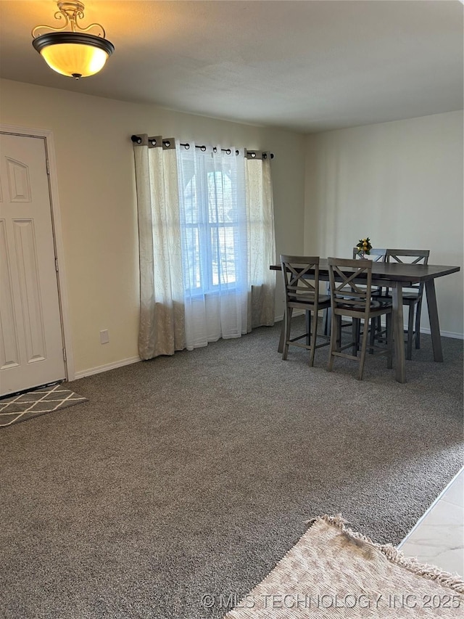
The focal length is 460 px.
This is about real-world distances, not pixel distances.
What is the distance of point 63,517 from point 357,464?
5.10 ft

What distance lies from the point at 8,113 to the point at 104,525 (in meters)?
2.95

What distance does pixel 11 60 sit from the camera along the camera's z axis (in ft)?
9.68

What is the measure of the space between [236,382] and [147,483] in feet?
5.03

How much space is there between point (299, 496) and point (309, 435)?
66 cm

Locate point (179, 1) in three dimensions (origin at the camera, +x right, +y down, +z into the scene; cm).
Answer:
(-25, -144, 217)

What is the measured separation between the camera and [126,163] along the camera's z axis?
418cm

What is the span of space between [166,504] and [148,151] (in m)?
3.16

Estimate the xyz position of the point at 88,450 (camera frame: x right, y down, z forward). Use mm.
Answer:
(-874, 854, 2807)

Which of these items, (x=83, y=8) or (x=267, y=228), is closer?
(x=83, y=8)

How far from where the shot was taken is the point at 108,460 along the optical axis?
8.80ft

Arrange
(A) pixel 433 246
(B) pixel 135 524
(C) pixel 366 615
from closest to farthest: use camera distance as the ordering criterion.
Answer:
1. (C) pixel 366 615
2. (B) pixel 135 524
3. (A) pixel 433 246

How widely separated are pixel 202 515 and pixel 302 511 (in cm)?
47

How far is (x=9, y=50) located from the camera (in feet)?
9.06

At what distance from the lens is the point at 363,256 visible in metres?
4.93

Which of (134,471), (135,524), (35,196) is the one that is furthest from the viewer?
(35,196)

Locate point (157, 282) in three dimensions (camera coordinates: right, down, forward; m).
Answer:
(-0.72, -0.26, 4.46)

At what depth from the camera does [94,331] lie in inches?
163

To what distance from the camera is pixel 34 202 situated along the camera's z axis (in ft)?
11.9

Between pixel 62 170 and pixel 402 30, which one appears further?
pixel 62 170

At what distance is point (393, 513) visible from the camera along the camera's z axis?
7.07 feet

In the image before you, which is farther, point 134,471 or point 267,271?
point 267,271

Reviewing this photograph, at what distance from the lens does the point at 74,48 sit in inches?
84.5
